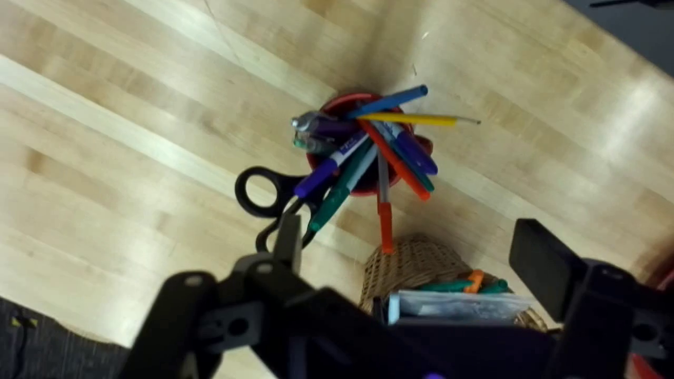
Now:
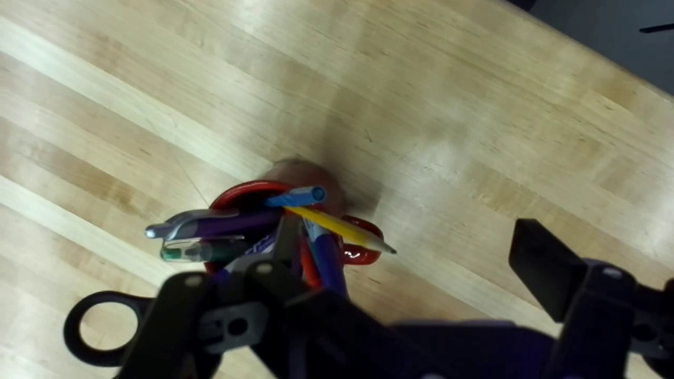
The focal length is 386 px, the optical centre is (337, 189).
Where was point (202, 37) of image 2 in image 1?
out of view
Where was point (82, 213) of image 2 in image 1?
[169, 136]
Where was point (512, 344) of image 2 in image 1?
on the gripper
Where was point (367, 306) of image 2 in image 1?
[403, 207]
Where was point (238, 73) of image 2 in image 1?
[315, 17]
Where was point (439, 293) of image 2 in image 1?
[458, 194]
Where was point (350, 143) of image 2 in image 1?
[400, 75]
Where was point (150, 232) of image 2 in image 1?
[295, 122]
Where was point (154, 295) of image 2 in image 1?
[228, 205]
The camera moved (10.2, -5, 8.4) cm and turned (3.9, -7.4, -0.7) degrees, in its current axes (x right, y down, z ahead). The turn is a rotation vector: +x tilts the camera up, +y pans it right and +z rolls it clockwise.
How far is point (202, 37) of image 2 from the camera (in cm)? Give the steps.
Same point in image 1: out of view, so can't triangulate
Depth ≈ 28.3 cm
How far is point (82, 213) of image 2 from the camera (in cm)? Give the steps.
Same point in image 1: (169, 136)
Lens distortion: small
Without the rotation = (169, 136) rotated by (-3.9, 7.4, 0.7) degrees = (227, 163)
Shift in x = 227 − 82 = 145 px
Pixels from centre = 227 − 337 = -110 px
Depth = (focal length × move right − pixels from centre × move ahead) / shift = (386 × 10.2 − (-110) × 8.4) / 145 = (3937.2 − (-924)) / 145 = 4861.2 / 145 = 33.5 cm
